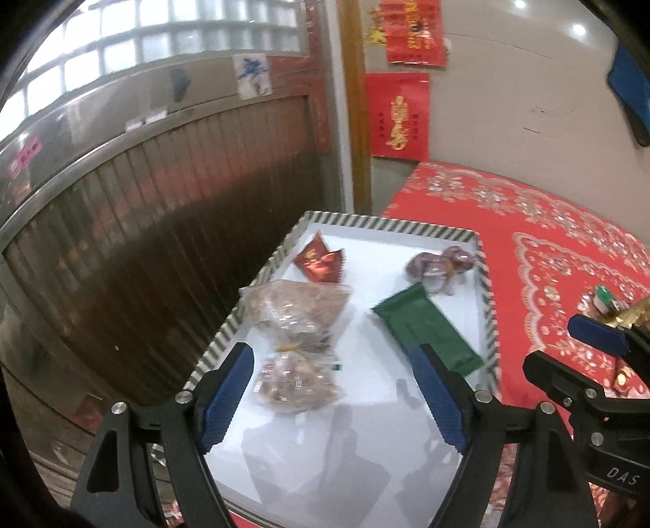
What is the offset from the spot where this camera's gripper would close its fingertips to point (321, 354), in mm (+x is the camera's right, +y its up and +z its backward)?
(-7, -24, -59)

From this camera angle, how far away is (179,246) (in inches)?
12.14

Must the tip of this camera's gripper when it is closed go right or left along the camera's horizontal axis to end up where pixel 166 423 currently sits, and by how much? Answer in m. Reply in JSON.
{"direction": "left", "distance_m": 0.050}

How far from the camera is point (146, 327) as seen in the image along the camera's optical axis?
279mm

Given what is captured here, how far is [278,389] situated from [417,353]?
0.105 m

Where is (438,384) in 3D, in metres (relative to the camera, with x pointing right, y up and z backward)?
(0.040, -0.039, -0.080)

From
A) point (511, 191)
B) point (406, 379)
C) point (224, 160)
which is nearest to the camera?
point (406, 379)

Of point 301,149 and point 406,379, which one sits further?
point 301,149

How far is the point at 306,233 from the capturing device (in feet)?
1.068

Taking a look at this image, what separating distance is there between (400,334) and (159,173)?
33.3 centimetres

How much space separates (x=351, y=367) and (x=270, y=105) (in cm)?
44.0

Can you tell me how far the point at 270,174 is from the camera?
435mm

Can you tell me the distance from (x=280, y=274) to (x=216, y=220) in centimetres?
17.1

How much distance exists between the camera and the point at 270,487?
12.8 cm

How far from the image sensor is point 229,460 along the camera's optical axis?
5.59 inches

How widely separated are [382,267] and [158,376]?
0.374 m

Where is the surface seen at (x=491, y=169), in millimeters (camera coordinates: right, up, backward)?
(436, 299, -527)

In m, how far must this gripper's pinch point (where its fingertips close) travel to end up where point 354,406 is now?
0.079

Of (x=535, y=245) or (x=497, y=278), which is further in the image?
(x=535, y=245)

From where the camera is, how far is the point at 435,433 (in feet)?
0.486

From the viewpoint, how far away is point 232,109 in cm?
29.9

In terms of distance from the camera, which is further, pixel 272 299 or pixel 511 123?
pixel 511 123

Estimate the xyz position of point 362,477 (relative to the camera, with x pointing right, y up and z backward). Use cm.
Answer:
(2.2, -13.8, -13.2)

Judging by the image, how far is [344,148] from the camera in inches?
23.81

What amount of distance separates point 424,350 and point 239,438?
157 mm

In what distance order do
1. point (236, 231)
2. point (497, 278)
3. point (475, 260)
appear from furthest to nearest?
point (236, 231), point (497, 278), point (475, 260)

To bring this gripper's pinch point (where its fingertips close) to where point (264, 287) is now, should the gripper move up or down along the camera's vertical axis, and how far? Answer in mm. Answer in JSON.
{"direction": "up", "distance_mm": 28}
